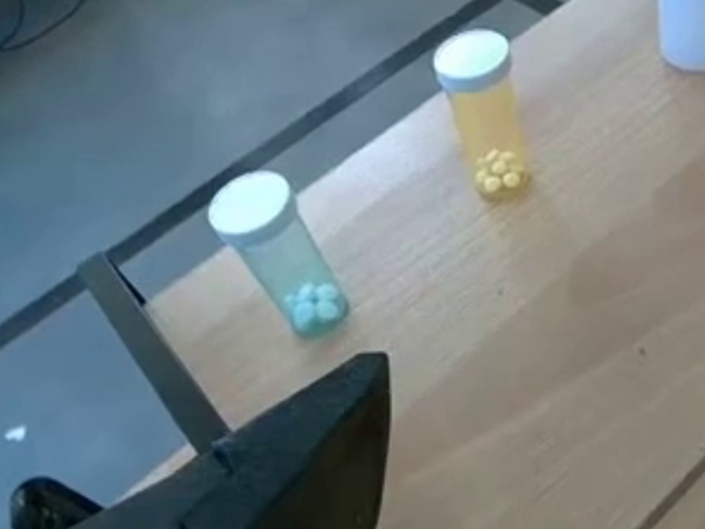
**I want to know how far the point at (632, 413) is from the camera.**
0.23 m

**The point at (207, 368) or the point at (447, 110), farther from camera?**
The point at (447, 110)

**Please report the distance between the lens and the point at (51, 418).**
1.69 m

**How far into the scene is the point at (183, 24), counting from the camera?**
2.50 m

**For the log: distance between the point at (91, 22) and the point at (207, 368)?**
2.65 m

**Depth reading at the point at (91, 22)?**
2.69 m

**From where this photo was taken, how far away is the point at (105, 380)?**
1.70 m

